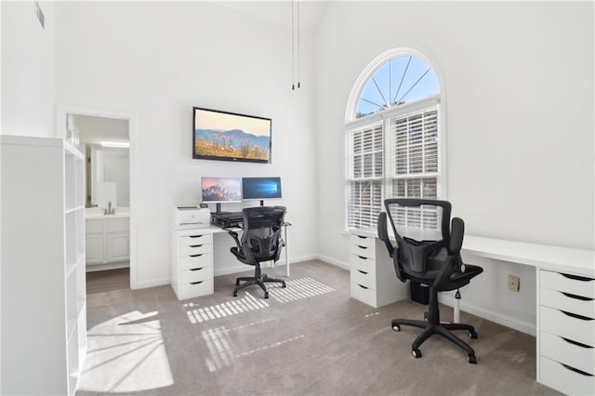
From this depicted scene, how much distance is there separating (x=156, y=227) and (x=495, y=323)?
3760mm

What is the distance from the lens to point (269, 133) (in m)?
4.23

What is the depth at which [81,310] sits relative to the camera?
1.97 metres

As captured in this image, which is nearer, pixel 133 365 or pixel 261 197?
pixel 133 365

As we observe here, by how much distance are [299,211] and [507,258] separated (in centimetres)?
307

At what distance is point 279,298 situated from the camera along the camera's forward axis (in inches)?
120

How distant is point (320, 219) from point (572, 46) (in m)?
3.48

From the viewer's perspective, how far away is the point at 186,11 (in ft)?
12.0

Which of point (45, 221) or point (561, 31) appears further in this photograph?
point (561, 31)

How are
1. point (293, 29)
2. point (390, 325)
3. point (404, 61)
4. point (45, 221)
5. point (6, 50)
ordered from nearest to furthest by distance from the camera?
1. point (45, 221)
2. point (6, 50)
3. point (390, 325)
4. point (404, 61)
5. point (293, 29)

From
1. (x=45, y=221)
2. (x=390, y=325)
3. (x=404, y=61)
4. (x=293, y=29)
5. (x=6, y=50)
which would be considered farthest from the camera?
(x=293, y=29)

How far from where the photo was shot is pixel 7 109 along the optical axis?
1802mm

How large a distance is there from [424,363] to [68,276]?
227 cm

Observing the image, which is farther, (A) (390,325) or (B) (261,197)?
(B) (261,197)

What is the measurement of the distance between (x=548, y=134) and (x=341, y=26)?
318 centimetres

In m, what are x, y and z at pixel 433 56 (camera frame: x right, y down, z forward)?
(1.43, -1.49, 2.90)

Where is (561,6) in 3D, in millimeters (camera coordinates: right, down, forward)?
(1959, -1427, 2055)

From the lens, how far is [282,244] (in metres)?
3.26

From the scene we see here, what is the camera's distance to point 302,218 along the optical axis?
4.61m

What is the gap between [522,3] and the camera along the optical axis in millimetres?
2244

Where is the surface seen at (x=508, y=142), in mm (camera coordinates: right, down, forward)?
(1809, -475, 2375)

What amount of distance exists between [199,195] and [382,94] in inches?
110

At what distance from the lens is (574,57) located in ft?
6.58
